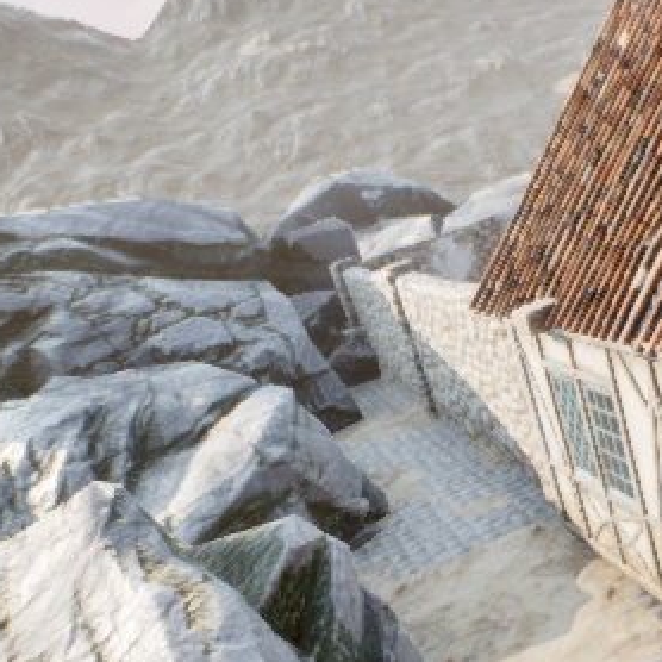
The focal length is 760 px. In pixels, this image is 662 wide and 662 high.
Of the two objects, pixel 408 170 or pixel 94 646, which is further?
pixel 408 170

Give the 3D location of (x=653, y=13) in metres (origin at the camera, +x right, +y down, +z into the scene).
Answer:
(3.59, -3.40, 8.95)

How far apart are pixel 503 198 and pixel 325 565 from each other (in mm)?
24853

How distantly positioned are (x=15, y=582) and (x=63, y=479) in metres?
6.50

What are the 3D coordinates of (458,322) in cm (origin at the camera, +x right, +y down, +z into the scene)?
(210, -6, 1246)

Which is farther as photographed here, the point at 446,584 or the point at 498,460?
the point at 498,460

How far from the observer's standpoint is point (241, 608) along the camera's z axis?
13.8 ft

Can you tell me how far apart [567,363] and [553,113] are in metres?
63.0

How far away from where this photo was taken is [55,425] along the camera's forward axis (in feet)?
41.6

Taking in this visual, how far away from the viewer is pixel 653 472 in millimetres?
6649

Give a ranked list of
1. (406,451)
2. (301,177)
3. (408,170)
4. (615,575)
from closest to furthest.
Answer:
(615,575)
(406,451)
(408,170)
(301,177)

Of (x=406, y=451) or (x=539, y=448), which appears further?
(x=406, y=451)

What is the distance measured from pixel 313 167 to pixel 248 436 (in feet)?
193

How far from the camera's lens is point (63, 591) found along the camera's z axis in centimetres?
470

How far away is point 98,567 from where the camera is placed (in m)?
4.75

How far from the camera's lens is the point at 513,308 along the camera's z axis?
29.2ft

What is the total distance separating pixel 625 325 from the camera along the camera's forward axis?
21.4 feet

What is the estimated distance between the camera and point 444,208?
3175cm

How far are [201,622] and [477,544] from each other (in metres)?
6.72

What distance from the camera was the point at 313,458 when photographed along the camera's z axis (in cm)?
1140

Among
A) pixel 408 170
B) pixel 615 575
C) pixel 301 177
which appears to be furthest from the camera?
pixel 301 177

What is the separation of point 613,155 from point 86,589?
21.8 ft

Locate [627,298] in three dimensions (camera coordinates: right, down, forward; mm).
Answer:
(2579, -248, 6576)
